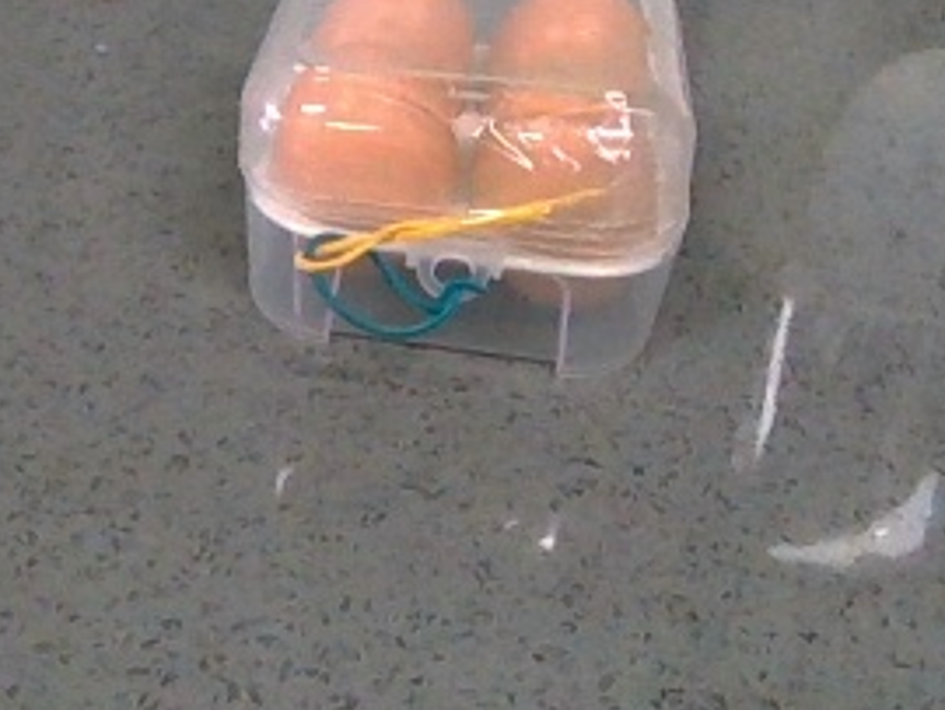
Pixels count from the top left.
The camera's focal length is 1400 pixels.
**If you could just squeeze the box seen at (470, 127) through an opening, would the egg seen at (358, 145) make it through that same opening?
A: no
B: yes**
B

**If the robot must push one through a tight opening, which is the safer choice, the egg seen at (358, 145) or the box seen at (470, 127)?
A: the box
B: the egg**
B

